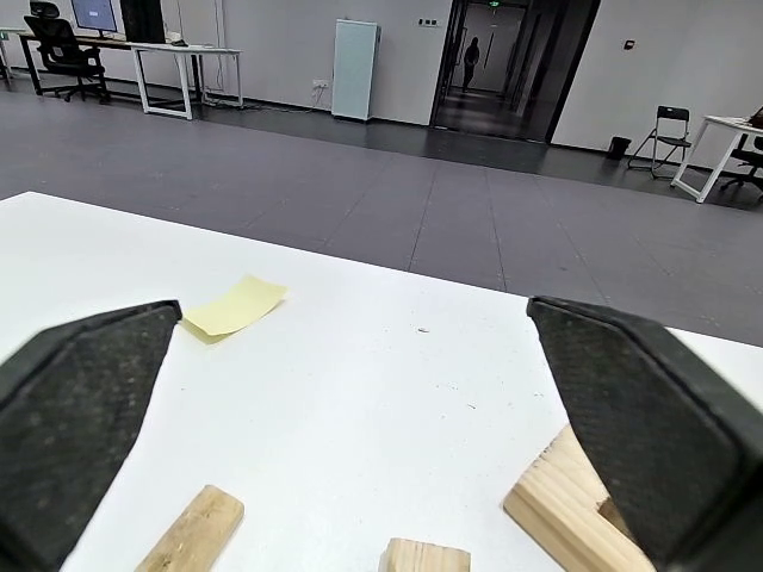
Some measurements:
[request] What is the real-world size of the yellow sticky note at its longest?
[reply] 8.4 centimeters
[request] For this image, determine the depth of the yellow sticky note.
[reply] 32.3 centimeters
